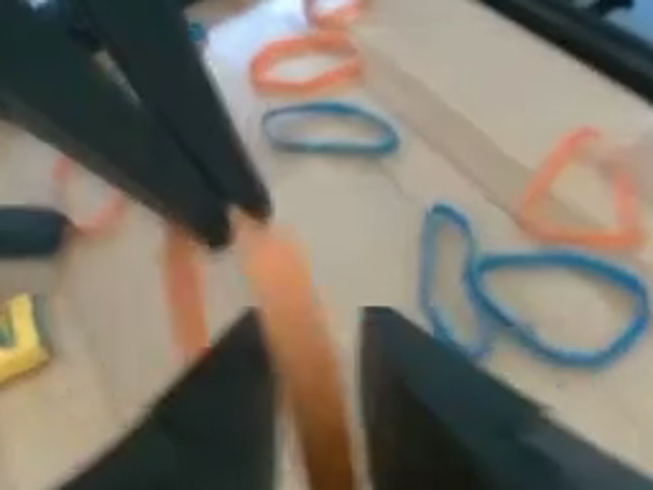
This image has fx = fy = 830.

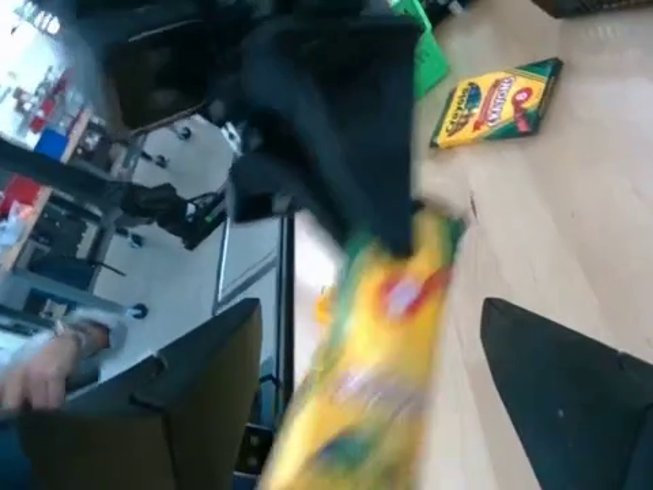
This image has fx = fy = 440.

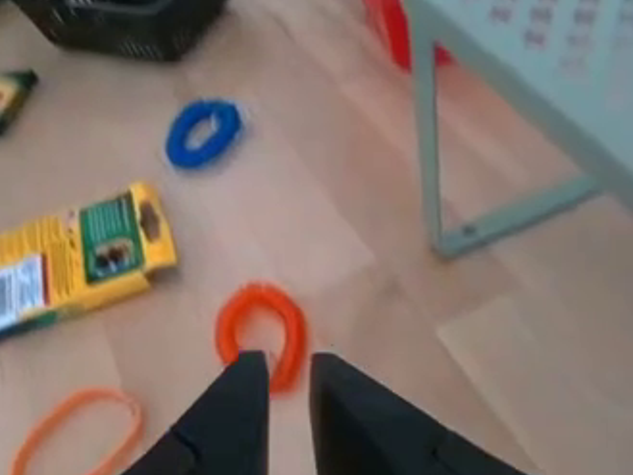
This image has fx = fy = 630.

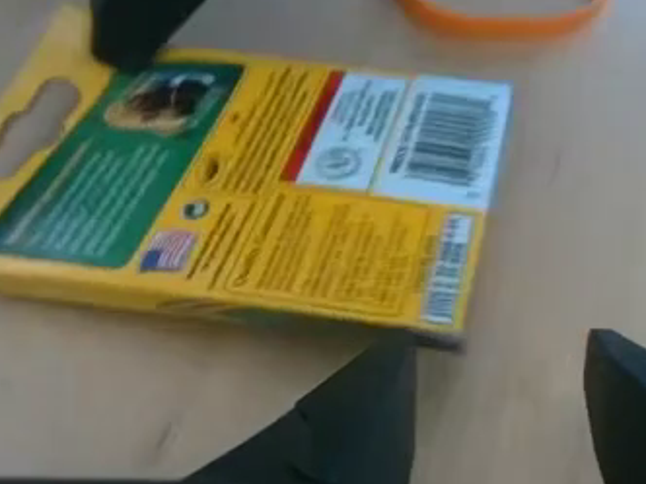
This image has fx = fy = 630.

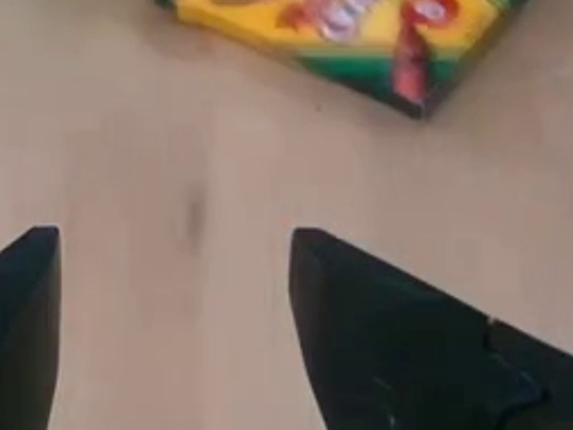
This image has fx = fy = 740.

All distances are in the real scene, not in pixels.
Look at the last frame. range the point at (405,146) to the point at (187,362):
8.9 cm.
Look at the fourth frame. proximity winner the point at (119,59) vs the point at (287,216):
The point at (287,216).
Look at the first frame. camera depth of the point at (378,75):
46.0 cm.
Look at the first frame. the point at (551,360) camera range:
31.6 cm.
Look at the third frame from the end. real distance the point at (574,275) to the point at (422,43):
13.5 cm.
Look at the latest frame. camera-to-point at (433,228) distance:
21.2 cm.
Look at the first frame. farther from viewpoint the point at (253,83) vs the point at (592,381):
The point at (253,83).
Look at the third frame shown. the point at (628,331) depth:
27.4 cm.
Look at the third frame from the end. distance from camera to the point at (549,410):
25.7 cm.
